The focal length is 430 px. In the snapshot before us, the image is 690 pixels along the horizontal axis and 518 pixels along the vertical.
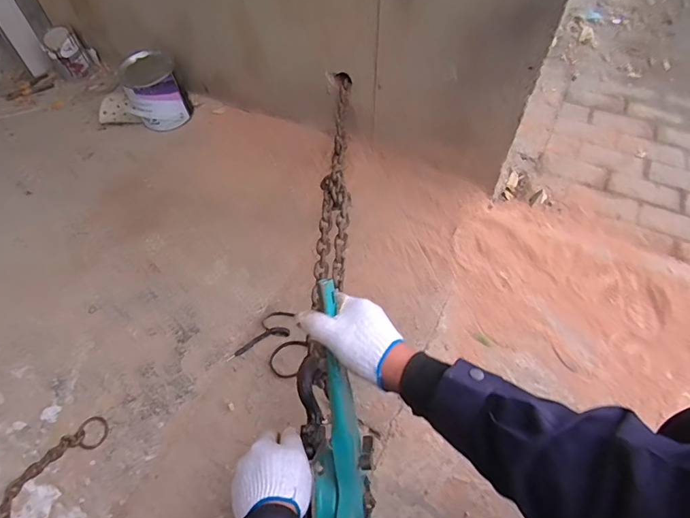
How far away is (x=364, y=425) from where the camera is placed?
29.53 inches

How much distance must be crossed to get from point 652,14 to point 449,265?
1788 mm

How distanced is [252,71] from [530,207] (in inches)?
33.91

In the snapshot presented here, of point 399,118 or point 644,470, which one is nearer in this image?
point 644,470

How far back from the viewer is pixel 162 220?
976 mm

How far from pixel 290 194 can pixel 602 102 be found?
1205 mm

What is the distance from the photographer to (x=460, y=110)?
87.5cm

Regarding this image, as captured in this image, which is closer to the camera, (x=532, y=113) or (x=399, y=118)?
(x=399, y=118)

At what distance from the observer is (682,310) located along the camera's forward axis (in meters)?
0.978

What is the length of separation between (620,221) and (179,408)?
3.943 feet

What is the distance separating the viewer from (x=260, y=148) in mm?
1091

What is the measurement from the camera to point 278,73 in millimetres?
1007

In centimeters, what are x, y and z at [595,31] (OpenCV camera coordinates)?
(104.4, -95.6, 182.2)

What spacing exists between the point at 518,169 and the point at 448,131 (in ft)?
1.782

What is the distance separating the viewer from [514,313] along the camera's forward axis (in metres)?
0.890

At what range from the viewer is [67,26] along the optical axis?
123.1 cm

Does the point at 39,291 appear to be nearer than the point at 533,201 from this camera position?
Yes

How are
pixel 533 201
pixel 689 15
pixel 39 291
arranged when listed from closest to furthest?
pixel 39 291 → pixel 533 201 → pixel 689 15

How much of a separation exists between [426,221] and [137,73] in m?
0.845

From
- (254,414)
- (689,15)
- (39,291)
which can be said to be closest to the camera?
(254,414)

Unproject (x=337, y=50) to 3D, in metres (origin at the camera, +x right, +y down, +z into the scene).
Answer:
(-0.016, -0.443, 0.888)

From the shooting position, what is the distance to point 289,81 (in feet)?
3.325

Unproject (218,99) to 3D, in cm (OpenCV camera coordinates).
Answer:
(-36.9, -46.7, 120.1)
